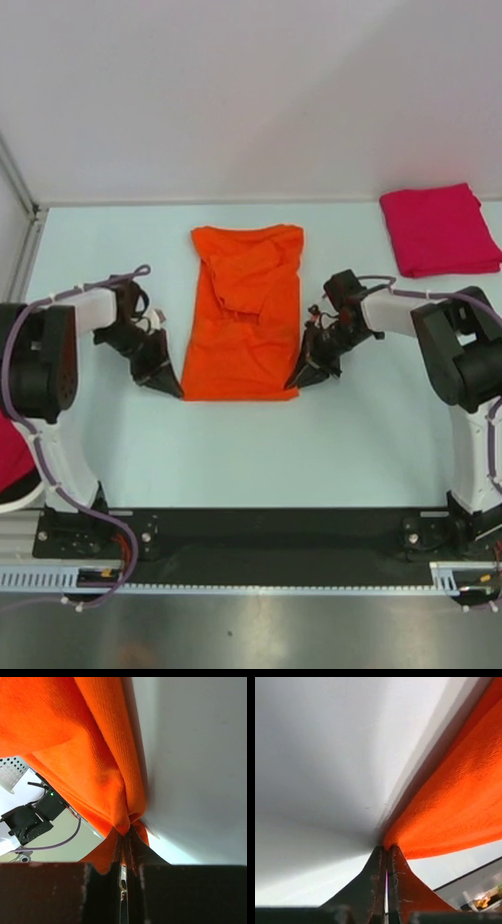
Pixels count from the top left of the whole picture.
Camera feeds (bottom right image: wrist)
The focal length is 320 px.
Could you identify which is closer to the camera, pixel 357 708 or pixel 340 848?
pixel 357 708

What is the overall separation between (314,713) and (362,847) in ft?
0.278

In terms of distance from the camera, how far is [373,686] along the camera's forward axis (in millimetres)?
68

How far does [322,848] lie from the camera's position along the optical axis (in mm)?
121

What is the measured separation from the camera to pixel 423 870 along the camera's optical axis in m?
0.254

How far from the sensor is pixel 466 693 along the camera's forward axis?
0.088 m

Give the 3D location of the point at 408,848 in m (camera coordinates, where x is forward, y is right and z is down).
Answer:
(0.158, 0.015, 0.024)

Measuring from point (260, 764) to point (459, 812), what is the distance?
0.098 metres

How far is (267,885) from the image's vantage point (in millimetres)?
125

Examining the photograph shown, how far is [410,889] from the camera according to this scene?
0.296 ft

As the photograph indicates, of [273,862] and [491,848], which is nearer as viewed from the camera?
[273,862]

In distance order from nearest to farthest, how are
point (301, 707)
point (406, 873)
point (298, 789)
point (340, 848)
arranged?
point (301, 707) < point (298, 789) < point (406, 873) < point (340, 848)

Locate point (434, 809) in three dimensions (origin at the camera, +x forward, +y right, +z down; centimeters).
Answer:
(13.1, 2.4, 0.4)

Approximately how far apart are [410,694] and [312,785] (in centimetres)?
3.4

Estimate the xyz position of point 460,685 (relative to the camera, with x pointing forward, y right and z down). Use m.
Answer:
(0.083, 0.022, -0.030)

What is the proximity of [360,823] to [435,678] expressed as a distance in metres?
0.061

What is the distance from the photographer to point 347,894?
0.088 metres

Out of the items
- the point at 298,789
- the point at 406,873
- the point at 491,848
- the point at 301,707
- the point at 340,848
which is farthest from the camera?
the point at 491,848

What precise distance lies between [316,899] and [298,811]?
92 mm

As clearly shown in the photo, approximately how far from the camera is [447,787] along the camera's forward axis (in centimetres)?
12.3

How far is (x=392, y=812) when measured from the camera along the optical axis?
0.411ft

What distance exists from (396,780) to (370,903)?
42mm

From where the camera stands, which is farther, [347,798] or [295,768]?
[347,798]
